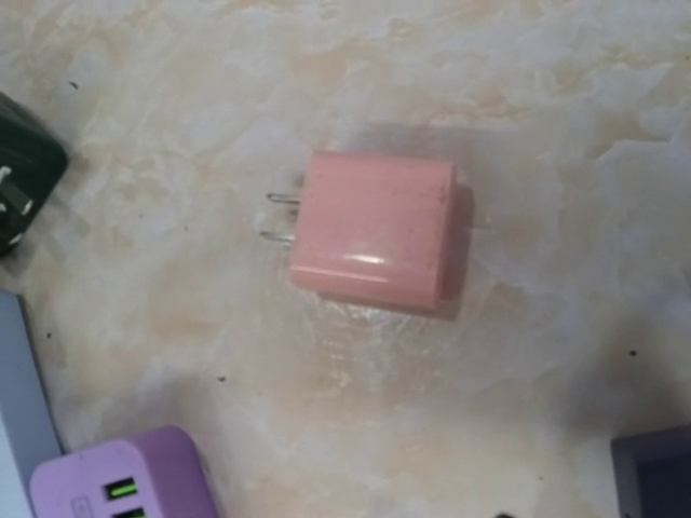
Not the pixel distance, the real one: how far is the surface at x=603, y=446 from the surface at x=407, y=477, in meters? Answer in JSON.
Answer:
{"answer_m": 0.060}
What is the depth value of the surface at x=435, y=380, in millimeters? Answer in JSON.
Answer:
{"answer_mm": 165}
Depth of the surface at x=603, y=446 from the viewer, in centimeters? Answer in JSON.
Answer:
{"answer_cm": 15.0}
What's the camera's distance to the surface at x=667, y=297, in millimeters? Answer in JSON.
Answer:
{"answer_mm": 152}
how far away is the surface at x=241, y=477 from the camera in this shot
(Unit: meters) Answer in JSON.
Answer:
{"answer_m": 0.174}
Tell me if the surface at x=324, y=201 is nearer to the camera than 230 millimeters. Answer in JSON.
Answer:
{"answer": true}
